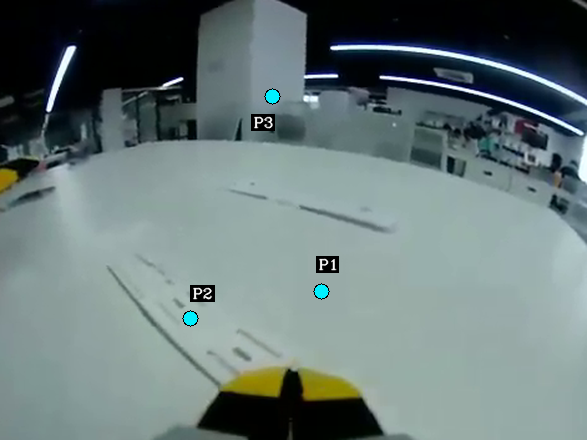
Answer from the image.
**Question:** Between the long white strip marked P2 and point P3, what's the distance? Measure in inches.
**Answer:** 120.7 inches

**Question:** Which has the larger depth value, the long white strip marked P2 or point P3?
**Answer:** Point P3

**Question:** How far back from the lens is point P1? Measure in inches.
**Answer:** 7.2 inches

